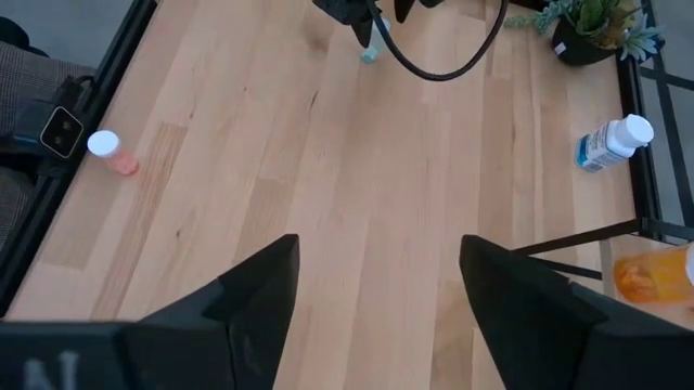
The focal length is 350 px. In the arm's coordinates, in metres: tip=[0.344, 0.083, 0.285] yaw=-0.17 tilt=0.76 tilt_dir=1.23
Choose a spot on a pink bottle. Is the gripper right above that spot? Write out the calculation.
Pink bottle: pixel (111, 152)
Spot straight below the gripper: (314, 311)
Gap right in the image ≈ -0.207 m
Gap up in the image ≈ 0.139 m
Image right, in the arm's axes = (cos(yaw), sin(yaw)) = (cos(-0.17), sin(-0.17)) = (0.986, -0.169)
Image up, in the arm's axes = (-sin(yaw), cos(yaw)) = (0.169, 0.986)
Move = gap right × image right + gap up × image up = -0.207 × (0.986, -0.169) + 0.139 × (0.169, 0.986) = (-0.181, 0.172) m
Goal = tip + move = (0.344, 0.083) + (-0.181, 0.172) = (0.163, 0.255) m
Length of the move = √((-0.181)² + 0.172²) = 0.250 m
Lined up (within 0.02 m)? 0.250 ≥ 0.02, so no
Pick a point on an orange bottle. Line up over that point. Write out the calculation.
Orange bottle: pixel (651, 270)
Spot straight below the gripper: (314, 311)
Gap right in the image ≈ 0.250 m
Gap up in the image ≈ 0.024 m
Image right, in the arm's axes = (cos(yaw), sin(yaw)) = (cos(-0.17), sin(-0.17)) = (0.986, -0.169)
Image up, in the arm's axes = (-sin(yaw), cos(yaw)) = (0.169, 0.986)
Move = gap right × image right + gap up × image up = 0.250 × (0.986, -0.169) + 0.024 × (0.169, 0.986) = (0.251, -0.019) m
Goal = tip + move = (0.344, 0.083) + (0.251, -0.019) = (0.595, 0.064) m
Length of the move = √(0.251² + (-0.019)²) = 0.252 m
Already lined up (within 0.02 m)? 0.252 ≥ 0.02, so no
